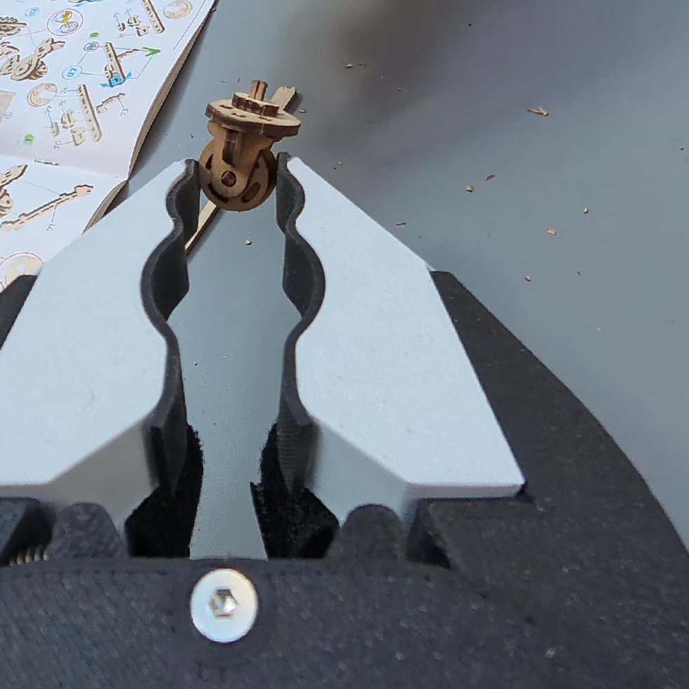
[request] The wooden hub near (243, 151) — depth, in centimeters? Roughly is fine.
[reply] 12 cm.
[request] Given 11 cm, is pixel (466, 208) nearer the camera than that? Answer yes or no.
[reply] No.
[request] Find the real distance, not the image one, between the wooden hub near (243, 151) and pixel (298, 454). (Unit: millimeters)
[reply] 75 mm.
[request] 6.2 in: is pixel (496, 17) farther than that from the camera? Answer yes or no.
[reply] Yes.
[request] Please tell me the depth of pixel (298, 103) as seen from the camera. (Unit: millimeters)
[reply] 226 mm.
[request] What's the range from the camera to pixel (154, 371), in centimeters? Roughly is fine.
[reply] 8 cm.
